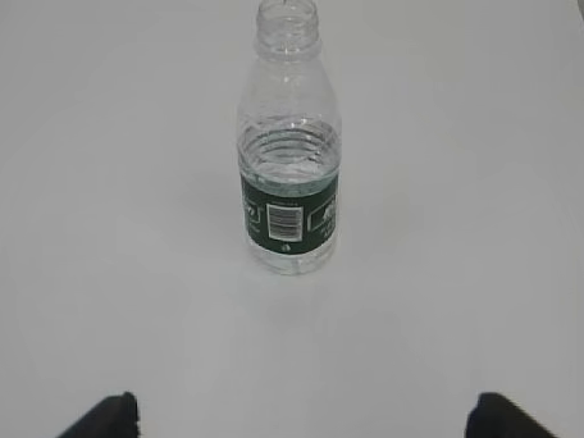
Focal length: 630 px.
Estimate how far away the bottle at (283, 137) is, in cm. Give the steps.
Physical size: about 5.7 cm
Edge pixels: (237, 137), (340, 137)
Size in pixels = 340 - 237 = 103 px
Depth = focal length * physical size / size in pixels = 630 * 5.7 / 103 = 34.9 cm
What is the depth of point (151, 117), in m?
0.519
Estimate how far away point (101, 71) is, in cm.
55.4
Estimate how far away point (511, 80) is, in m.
0.551
